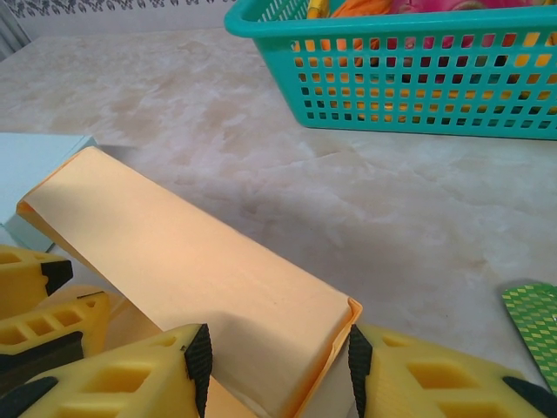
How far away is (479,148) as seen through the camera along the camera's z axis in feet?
0.85

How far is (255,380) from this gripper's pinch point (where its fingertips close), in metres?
0.01

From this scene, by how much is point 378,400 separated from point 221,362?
47mm

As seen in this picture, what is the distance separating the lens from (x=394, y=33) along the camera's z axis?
0.661 feet

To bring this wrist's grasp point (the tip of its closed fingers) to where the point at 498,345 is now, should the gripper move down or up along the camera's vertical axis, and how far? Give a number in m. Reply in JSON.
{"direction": "down", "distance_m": 0.032}

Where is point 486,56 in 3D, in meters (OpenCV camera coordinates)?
(0.126, -0.095, 0.205)

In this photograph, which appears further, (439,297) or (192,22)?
(192,22)

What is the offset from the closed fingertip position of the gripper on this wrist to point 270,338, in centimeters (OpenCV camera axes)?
(-0.3, 0.2, 0.7)

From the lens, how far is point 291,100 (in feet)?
0.93

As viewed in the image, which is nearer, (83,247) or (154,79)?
(83,247)

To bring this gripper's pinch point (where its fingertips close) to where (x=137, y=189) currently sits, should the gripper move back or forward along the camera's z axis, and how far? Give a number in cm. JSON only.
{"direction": "forward", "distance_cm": 5.3}

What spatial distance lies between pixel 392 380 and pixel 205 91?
38.2 cm

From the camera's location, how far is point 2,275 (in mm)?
161

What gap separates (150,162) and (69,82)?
268 millimetres

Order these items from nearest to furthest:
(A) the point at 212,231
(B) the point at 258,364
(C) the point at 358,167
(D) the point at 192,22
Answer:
(B) the point at 258,364
(A) the point at 212,231
(C) the point at 358,167
(D) the point at 192,22

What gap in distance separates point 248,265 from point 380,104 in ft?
0.64

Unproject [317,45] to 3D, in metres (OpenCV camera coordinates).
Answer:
(0.025, -0.110, 0.224)

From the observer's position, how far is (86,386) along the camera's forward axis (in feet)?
0.20

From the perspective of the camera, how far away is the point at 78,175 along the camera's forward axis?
15.5 centimetres

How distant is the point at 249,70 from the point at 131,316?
0.31 metres

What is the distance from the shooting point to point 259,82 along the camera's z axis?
38.2cm

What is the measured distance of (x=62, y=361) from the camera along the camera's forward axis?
13.4cm

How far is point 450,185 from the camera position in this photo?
242mm

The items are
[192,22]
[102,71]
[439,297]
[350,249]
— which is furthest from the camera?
[192,22]

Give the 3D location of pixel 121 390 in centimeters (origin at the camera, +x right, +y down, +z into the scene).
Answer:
(-3.3, 3.8, 7.2)

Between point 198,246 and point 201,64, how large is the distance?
0.38m

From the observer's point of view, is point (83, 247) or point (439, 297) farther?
point (439, 297)
